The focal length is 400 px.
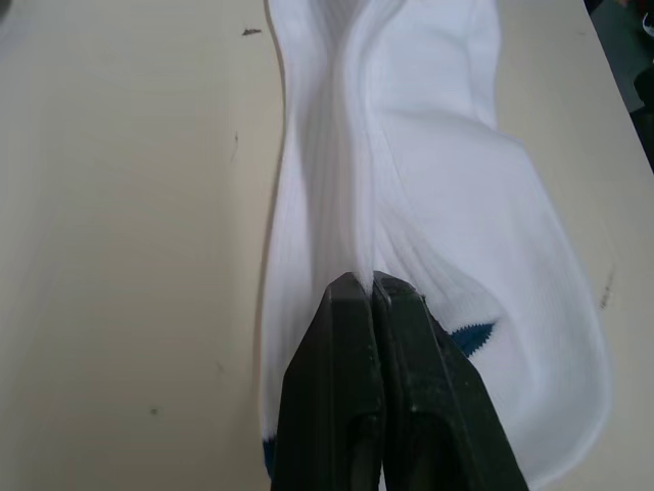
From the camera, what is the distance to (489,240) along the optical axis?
11.9cm

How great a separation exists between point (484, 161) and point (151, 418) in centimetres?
12.4

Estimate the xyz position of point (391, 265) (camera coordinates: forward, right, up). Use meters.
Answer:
(0.105, 0.017, -0.006)

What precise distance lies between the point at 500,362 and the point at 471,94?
0.101 meters

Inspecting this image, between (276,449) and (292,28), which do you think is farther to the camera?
(292,28)

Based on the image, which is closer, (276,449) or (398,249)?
(276,449)

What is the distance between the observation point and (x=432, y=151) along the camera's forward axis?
0.128 metres

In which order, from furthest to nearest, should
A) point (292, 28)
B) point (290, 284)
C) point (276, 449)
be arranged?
point (292, 28) → point (290, 284) → point (276, 449)

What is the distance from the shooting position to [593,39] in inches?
7.85

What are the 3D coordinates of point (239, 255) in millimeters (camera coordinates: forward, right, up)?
(118, -26, -3)

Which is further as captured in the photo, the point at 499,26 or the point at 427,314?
the point at 499,26

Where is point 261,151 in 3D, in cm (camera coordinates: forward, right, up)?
(13.4, -2.2, 3.0)

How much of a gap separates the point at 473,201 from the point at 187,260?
88 millimetres

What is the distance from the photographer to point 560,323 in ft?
0.379

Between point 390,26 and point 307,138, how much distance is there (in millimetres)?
59

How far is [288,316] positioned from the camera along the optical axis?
0.102 meters

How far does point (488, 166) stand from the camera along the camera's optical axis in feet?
0.440

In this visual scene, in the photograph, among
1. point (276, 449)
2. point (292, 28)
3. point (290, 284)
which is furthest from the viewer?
point (292, 28)

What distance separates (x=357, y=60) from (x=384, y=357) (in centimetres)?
10.0

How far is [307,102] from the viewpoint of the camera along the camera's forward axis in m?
0.129

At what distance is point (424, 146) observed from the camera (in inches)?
5.04

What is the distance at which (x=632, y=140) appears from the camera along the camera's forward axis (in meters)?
0.179
